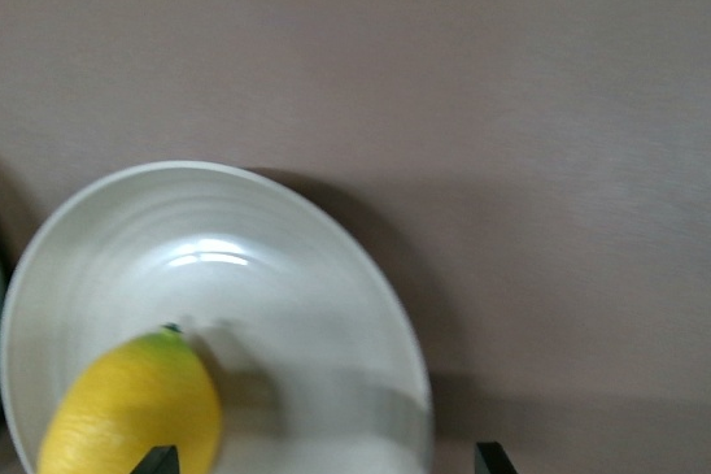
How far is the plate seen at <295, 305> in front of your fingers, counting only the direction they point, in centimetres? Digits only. 4.9
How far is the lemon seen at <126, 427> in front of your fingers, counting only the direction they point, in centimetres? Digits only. 1.8
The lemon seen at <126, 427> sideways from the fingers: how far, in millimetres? left: 74
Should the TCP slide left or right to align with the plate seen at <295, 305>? left
